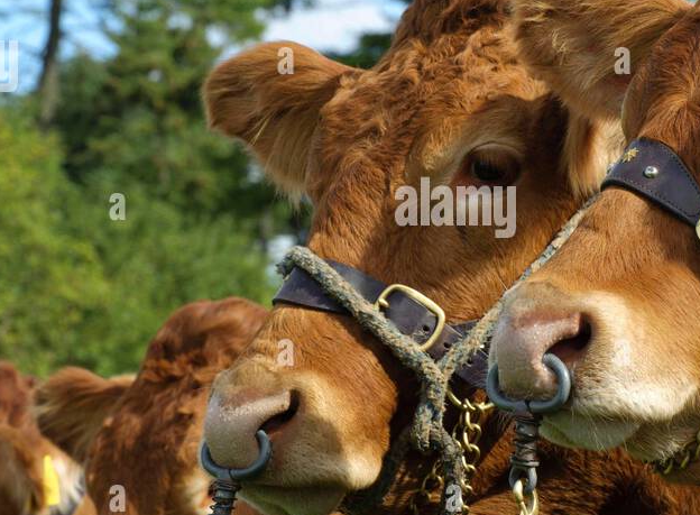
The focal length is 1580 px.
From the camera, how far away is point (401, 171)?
363 cm

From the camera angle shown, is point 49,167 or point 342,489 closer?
point 342,489

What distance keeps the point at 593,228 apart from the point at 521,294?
0.64 ft

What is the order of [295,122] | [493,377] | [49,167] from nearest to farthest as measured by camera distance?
1. [493,377]
2. [295,122]
3. [49,167]

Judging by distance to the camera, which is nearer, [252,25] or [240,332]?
[240,332]

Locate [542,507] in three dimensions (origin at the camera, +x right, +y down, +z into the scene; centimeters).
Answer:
(44, 57, 361)

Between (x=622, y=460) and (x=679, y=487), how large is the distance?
148 mm

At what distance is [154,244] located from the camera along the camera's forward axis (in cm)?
2870

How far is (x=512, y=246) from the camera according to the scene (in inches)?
141

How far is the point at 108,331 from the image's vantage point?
26289mm

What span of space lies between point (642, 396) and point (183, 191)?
2912cm

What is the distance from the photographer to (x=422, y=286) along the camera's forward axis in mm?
3513

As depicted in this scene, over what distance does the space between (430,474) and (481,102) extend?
2.90ft

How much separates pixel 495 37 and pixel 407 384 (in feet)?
3.08

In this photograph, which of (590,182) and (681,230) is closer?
(681,230)

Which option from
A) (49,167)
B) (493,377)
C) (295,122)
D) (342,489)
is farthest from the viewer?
(49,167)

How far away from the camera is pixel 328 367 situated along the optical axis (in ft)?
10.9

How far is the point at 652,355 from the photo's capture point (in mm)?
2497

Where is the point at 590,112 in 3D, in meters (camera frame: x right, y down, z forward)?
(0.54, -0.32, 3.52)

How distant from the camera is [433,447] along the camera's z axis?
10.9ft

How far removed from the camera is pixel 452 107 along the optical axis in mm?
3684

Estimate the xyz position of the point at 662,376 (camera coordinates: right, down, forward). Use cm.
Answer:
(50, 19, 249)

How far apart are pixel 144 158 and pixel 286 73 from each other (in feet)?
89.9
